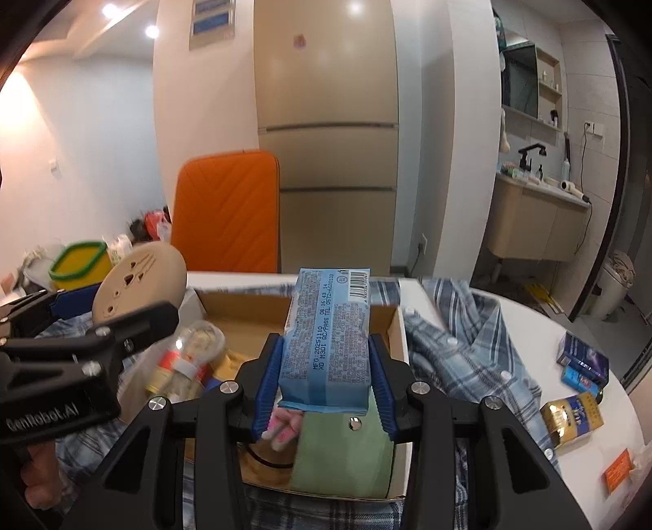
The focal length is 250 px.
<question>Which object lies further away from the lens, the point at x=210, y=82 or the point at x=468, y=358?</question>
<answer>point at x=210, y=82</answer>
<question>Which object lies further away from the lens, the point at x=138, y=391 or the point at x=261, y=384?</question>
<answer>point at x=138, y=391</answer>
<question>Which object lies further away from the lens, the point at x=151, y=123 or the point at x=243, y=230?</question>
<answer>point at x=151, y=123</answer>
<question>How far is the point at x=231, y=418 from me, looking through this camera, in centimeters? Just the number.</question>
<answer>6.6</answer>
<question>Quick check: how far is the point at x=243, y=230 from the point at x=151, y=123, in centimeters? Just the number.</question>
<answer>316.8</answer>
